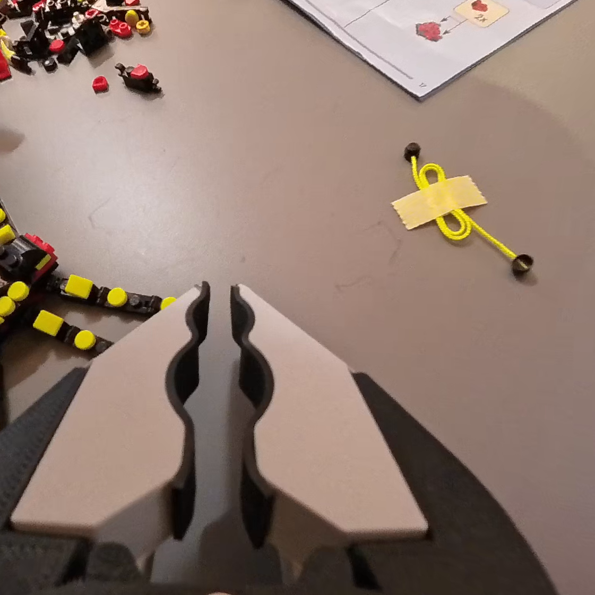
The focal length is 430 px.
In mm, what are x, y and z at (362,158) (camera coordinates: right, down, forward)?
(27, -63, 208)

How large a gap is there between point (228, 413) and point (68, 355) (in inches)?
2.87

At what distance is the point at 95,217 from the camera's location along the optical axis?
0.195 m

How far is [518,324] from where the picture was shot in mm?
172

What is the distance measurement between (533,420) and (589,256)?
2.74 inches

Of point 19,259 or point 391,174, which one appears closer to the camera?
point 19,259

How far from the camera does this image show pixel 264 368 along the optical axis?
0.316ft

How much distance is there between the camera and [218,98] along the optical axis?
228 millimetres

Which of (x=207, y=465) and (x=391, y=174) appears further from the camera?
(x=391, y=174)

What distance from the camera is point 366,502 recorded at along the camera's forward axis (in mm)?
68

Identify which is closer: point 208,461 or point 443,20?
point 208,461

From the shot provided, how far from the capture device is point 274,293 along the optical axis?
0.178m

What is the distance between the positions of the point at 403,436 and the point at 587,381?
11.2 centimetres

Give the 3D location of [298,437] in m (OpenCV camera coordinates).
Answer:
(-0.001, 0.026, 0.078)

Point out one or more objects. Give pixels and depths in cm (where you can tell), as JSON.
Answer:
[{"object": "yellow cord", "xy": [455, 217]}, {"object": "small red-and-black sub-assembly", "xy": [138, 76], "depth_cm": 22.3}, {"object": "grey table", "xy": [319, 158], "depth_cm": 20.9}]

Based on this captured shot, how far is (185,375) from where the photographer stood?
98mm

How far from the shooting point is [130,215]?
19.6 centimetres

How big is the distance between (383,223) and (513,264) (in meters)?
0.050
